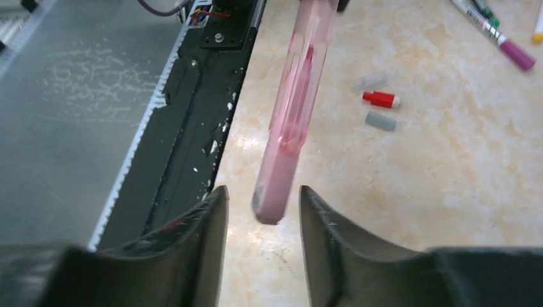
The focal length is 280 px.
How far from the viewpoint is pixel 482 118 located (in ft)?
0.94

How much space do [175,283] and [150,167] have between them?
30.8 cm

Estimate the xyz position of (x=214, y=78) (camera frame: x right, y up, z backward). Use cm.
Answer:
(-8.1, 10.9, -39.1)

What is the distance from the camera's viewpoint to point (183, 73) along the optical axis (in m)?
0.40

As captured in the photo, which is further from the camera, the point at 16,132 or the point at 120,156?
the point at 16,132

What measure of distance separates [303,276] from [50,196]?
34.1cm

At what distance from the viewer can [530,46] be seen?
311mm

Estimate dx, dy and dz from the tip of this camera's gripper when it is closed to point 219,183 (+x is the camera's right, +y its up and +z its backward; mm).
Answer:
(-56, -12, -172)

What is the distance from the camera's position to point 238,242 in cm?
28.7

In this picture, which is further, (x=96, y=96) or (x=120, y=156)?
(x=96, y=96)

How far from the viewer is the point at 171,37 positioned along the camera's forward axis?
0.45 metres

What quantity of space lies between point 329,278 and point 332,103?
277mm

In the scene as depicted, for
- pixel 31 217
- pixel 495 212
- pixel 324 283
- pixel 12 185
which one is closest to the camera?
pixel 324 283

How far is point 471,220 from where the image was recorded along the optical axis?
250 millimetres

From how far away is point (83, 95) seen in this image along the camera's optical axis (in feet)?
1.42

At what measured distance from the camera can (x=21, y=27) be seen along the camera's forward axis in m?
0.57

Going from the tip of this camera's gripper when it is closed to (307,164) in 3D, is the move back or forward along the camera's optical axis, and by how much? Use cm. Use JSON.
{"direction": "forward", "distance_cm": 16.0}

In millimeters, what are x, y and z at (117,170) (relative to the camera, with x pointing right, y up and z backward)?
(-198, -19, -354)

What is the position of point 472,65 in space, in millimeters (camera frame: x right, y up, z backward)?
(232, 104, -317)

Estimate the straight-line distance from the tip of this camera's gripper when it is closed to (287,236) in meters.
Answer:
0.14

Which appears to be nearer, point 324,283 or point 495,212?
point 324,283

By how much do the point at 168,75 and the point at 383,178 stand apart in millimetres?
330

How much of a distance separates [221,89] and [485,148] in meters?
0.31

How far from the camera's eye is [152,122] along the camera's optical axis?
0.38 meters

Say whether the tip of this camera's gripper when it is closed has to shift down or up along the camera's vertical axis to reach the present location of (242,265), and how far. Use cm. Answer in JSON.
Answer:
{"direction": "down", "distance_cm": 9.0}

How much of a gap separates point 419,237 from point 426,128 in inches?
4.60

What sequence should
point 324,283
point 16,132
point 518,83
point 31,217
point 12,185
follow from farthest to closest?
1. point 16,132
2. point 12,185
3. point 31,217
4. point 518,83
5. point 324,283
